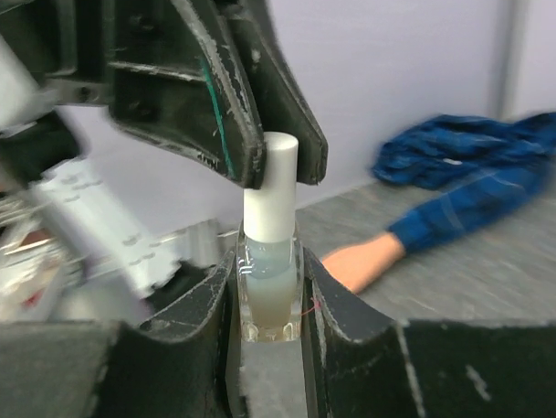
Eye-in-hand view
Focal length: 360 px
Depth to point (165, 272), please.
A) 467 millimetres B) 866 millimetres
A)

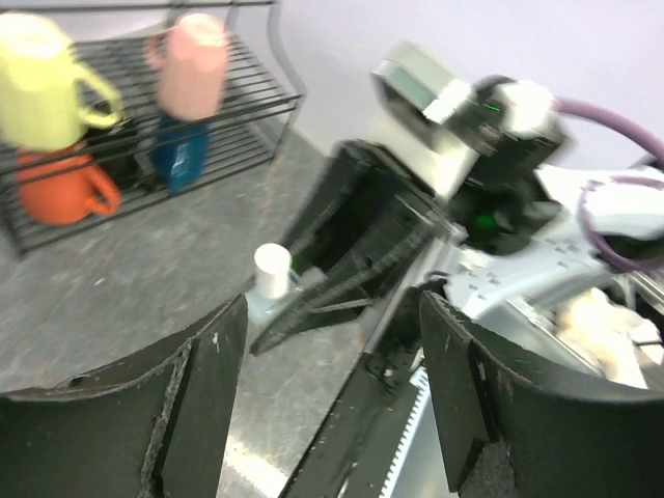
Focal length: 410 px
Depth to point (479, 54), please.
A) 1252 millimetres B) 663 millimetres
B)

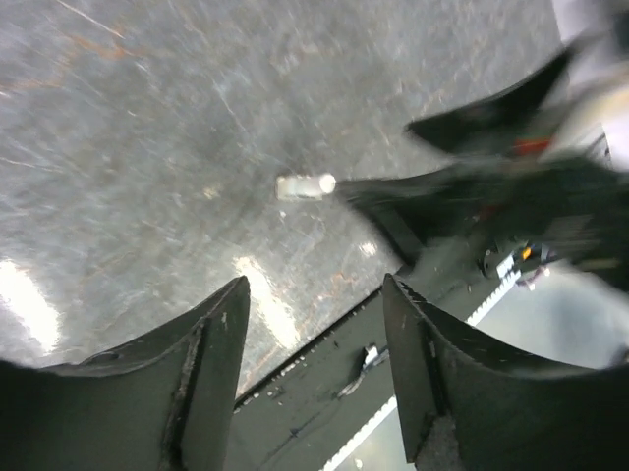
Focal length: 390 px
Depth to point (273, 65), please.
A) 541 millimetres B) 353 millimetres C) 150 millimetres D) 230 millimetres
B)

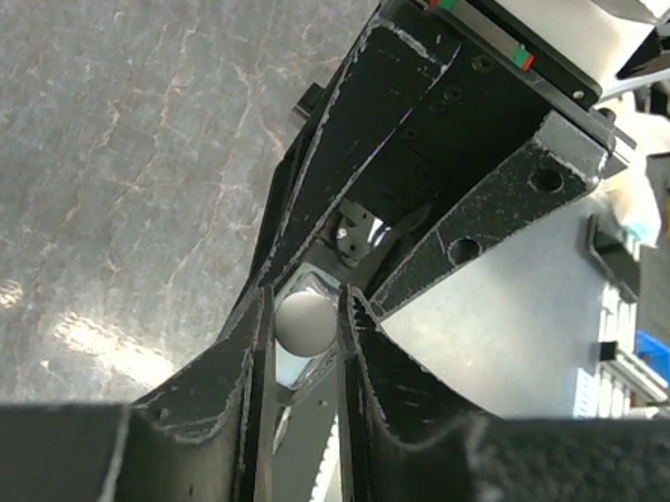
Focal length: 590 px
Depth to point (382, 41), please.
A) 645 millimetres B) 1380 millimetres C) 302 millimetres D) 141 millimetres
D)

